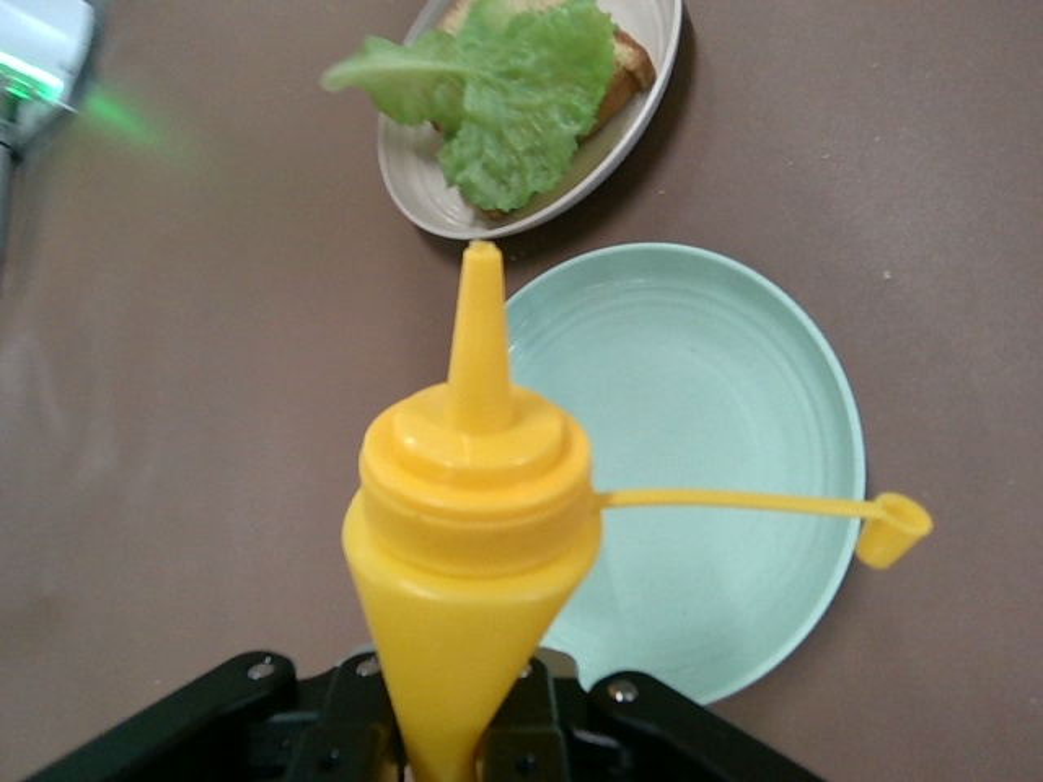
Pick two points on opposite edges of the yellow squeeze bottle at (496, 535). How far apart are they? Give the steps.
True size: about 4.0 cm
Opposite edges: (360, 461), (581, 581)
Size in pixels = sqrt((581 - 360)^2 + (581 - 461)^2) = 251 px
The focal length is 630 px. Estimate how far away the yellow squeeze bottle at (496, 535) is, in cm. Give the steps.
Distance = focal length * true size / size in pixels = 630 * 4.0 / 251 = 10.0 cm
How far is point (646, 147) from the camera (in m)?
0.325
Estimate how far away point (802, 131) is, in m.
0.282
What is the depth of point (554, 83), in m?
0.316
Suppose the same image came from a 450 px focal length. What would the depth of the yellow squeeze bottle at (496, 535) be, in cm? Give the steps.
Distance = focal length * true size / size in pixels = 450 * 4.0 / 251 = 7.2 cm
